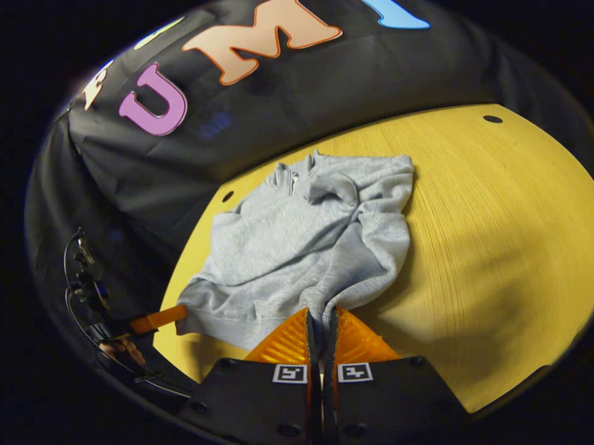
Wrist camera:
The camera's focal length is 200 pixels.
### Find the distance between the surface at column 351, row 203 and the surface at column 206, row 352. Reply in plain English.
The actual distance between the surface at column 351, row 203 and the surface at column 206, row 352 is close to 366 millimeters.

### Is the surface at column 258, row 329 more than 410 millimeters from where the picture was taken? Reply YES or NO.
NO.

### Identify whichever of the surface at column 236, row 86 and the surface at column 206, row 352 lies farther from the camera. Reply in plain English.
Measured from the camera, the farther of the surface at column 236, row 86 and the surface at column 206, row 352 is the surface at column 236, row 86.

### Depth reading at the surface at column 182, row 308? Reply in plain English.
The range from the camera to the surface at column 182, row 308 is 253 millimeters.

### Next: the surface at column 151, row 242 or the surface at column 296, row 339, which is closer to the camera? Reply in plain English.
Between the surface at column 151, row 242 and the surface at column 296, row 339, the one more in the foreground is the surface at column 296, row 339.

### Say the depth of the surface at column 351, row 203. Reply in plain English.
From where the picture was taken, the surface at column 351, row 203 is about 247 millimeters away.

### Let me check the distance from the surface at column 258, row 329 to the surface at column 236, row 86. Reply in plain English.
A straight line from the surface at column 258, row 329 to the surface at column 236, row 86 would be 620 millimeters long.

